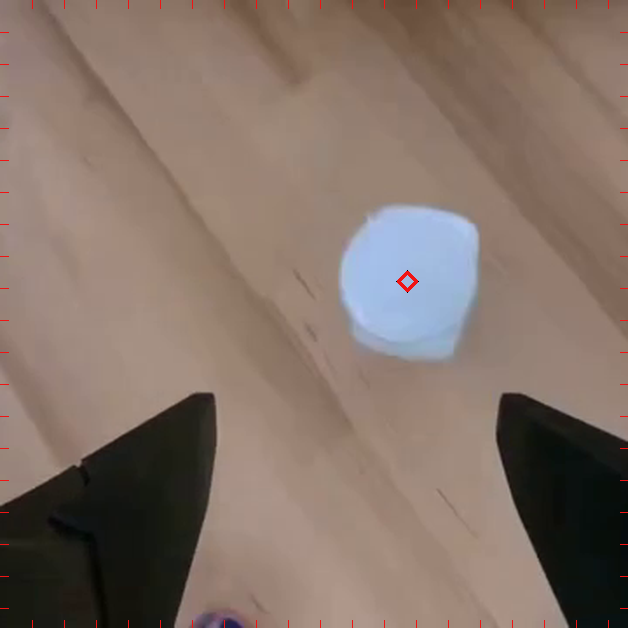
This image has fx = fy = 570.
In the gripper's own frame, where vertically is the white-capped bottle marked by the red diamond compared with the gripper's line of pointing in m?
up 0.008 meters

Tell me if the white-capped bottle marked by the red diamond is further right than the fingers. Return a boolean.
true

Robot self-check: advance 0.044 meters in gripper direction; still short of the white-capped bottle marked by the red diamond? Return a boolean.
true

